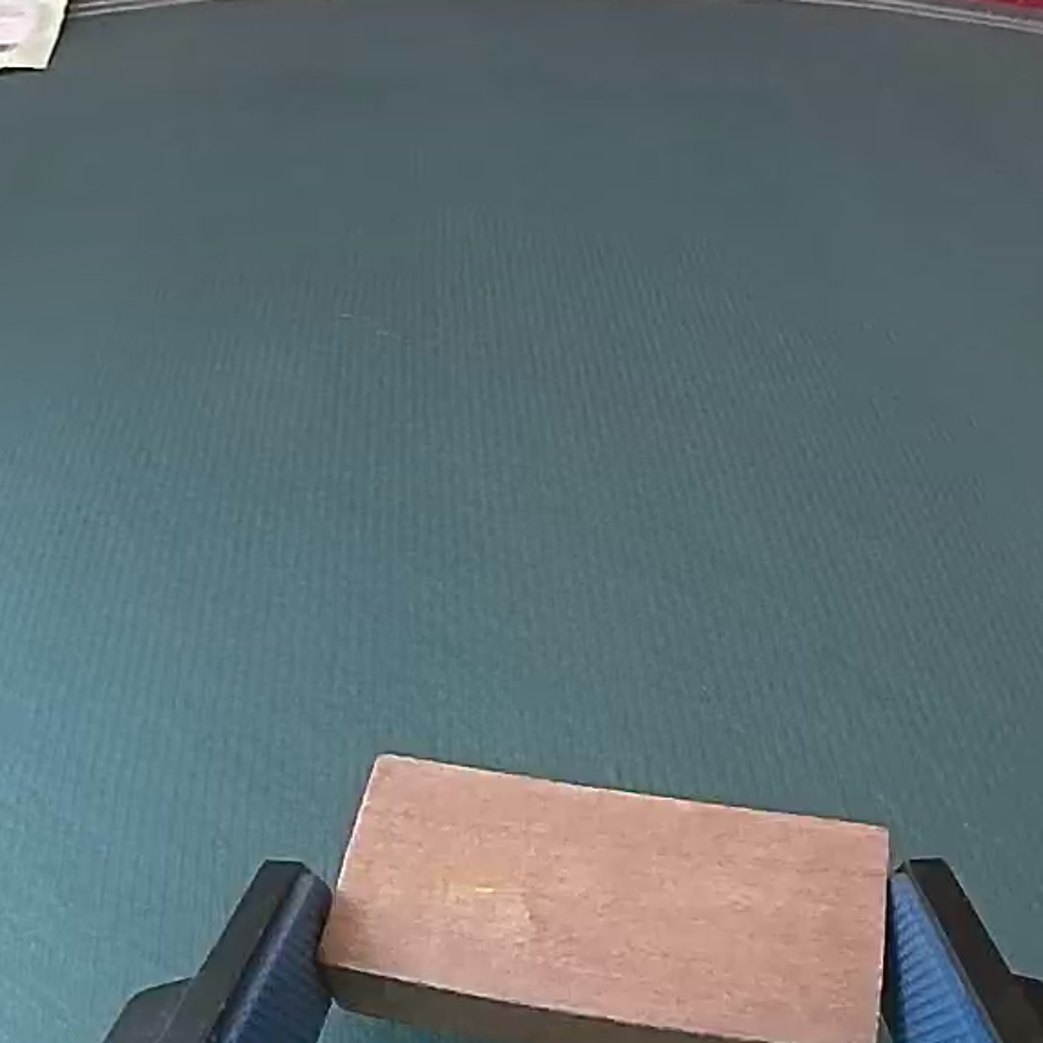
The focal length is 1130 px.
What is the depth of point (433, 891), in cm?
11.6
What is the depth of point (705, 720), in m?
0.171
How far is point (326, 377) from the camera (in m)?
0.222
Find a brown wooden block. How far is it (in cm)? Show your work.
Location: (653, 931)
Edges: (336, 883), (879, 962)
Size in the image = √((879 - 336)² + (962 - 883)²) = 549 px
Physical size ≈ 5.8 cm
Depth = focal length · physical size / size in the image = 1130 · 5.8 / 549 = 11.9 cm
